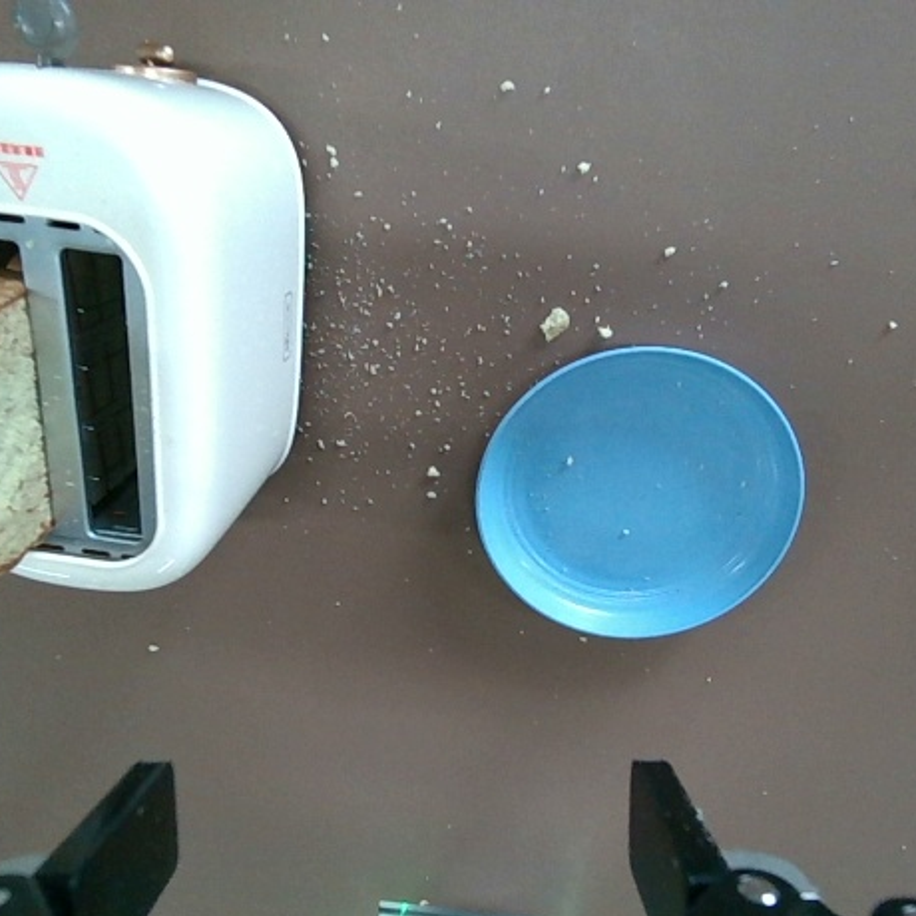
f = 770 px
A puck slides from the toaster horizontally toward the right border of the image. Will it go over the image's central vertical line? Yes.
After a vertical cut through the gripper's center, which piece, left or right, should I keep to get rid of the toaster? Right.
